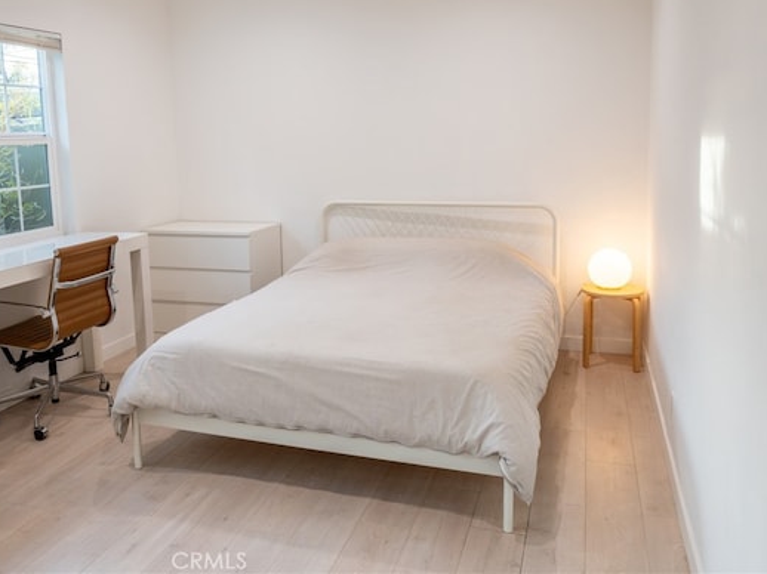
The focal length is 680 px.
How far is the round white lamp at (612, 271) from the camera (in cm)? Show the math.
Edges: (586, 268), (632, 268)
Physical size: about 26.1 cm
Size in pixels = 632 - 586 = 46 px
Distance from the camera = focal length * physical size / size in pixels = 680 * 26.1 / 46 = 385.8 cm
